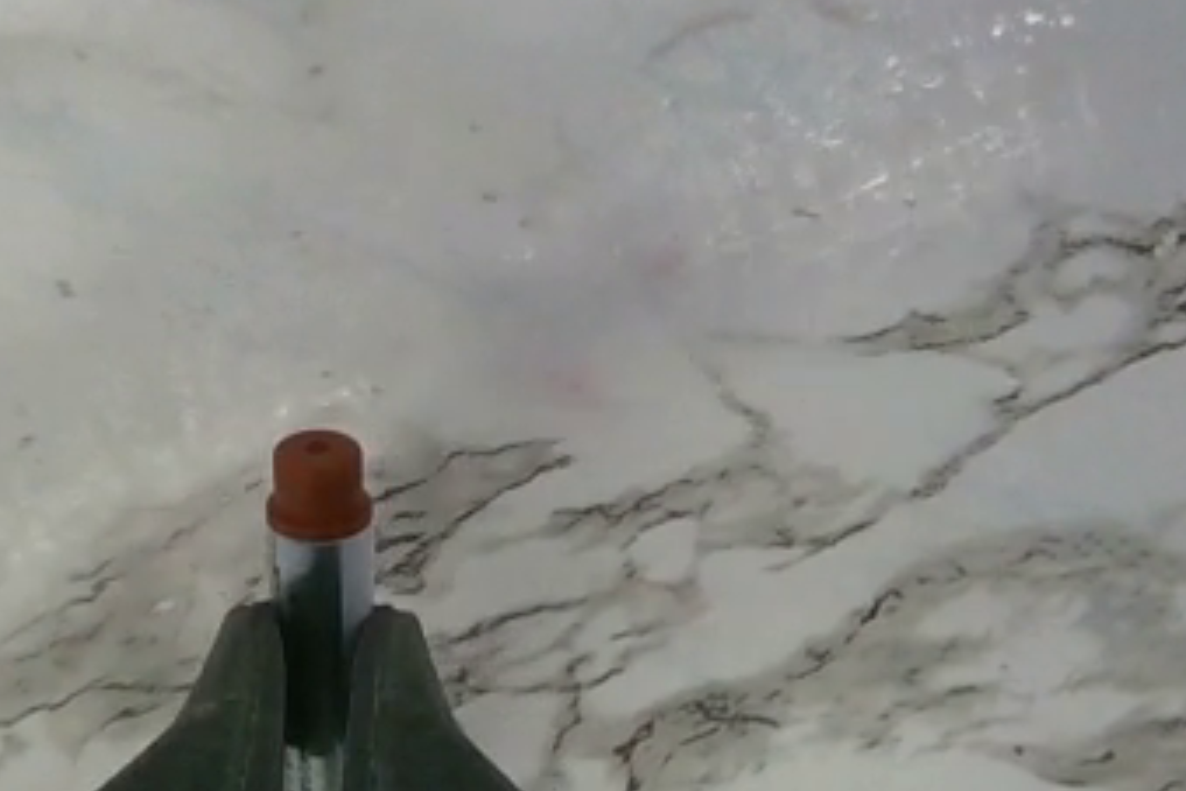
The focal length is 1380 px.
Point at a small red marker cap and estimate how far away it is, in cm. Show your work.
Position in the image: (320, 505)
Opposite edges: (320, 432), (320, 540)
Apparent size = 540 − 432 = 108 px
True size ≈ 1.0 cm
Distance from the camera = focal length × true size / apparent size = 1380 × 1.0 / 108 = 12.8 cm
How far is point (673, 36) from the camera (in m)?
0.16
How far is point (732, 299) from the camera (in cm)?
17.6
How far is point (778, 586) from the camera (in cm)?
19.4
